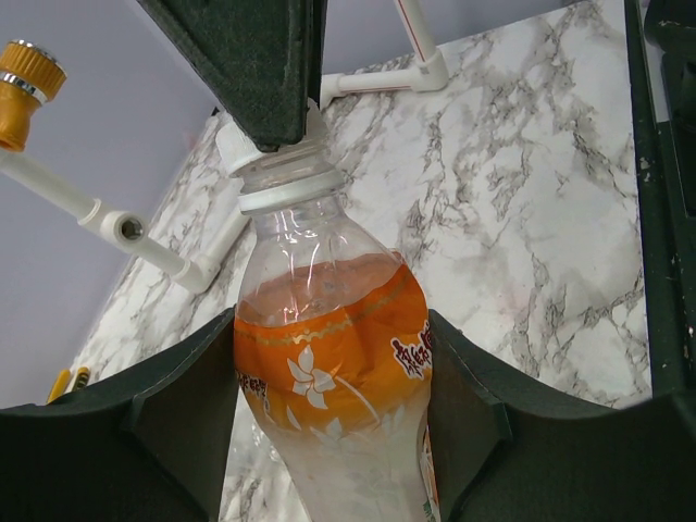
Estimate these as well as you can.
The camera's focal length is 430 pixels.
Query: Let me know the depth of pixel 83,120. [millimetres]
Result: ~676mm
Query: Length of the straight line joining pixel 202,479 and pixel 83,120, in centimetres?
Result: ~75.2cm
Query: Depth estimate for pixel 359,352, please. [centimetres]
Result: ~10.2cm
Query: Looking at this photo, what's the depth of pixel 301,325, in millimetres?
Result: ~103mm
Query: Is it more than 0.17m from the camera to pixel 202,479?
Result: no
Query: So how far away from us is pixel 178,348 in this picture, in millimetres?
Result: ~106mm
